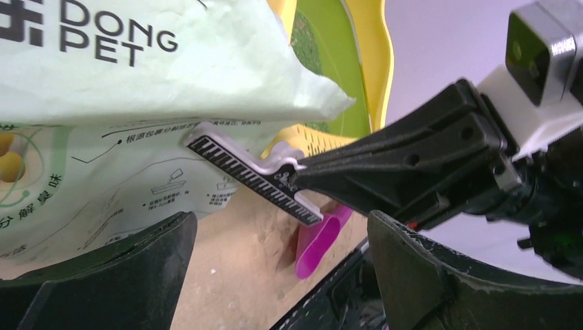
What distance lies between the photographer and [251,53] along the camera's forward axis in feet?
0.392

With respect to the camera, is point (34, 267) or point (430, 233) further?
point (430, 233)

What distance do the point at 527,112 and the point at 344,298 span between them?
1.236 feet

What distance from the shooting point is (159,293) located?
0.108 metres

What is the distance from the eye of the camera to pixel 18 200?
91mm

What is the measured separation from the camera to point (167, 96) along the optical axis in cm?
9.8

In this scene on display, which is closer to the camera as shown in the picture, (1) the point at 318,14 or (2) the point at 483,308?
(2) the point at 483,308

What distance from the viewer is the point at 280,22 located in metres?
0.130

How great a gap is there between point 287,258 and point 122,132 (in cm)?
31.1

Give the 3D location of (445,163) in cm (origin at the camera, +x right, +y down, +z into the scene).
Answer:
(9.1, -0.2, 17.8)

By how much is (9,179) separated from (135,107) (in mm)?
44

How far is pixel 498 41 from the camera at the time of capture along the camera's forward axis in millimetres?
557

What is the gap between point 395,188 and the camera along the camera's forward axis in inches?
8.11

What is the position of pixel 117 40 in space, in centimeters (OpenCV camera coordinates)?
(-5.1, -3.6, 8.3)

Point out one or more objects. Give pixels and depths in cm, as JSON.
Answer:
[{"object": "clip", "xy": [255, 180], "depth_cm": 20.8}, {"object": "bag", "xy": [137, 90], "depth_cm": 9.1}]

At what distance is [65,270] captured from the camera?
7.4cm

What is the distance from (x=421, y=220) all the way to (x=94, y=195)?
0.194m

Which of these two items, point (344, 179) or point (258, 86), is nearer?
point (258, 86)
